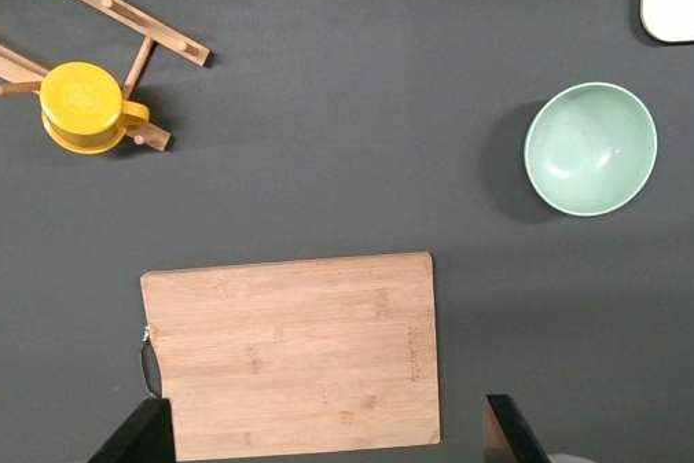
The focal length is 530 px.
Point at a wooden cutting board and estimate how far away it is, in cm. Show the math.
Position in the image: (297, 355)
Endpoints: (160, 367), (434, 347)
Apparent size = √((434 - 160)² + (367 - 347)²) = 275 px
Physical size ≈ 32.2 cm
Depth = focal length · physical size / apparent size = 530 · 32.2 / 275 = 62.1 cm
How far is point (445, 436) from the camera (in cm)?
65.6
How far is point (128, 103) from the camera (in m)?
0.50
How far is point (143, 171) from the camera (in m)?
0.59
